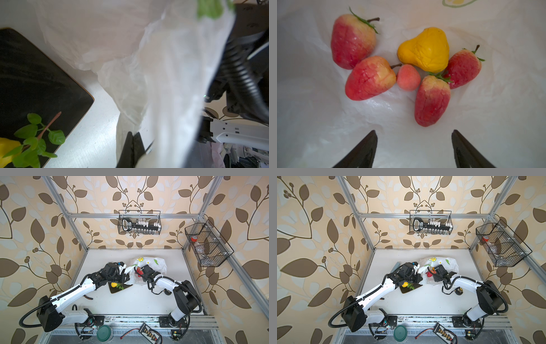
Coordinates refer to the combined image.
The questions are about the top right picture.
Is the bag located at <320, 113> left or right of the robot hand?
Left.
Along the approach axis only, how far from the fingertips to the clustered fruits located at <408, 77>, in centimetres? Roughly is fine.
6 cm.
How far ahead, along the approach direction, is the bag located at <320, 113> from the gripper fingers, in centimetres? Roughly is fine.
4 cm.
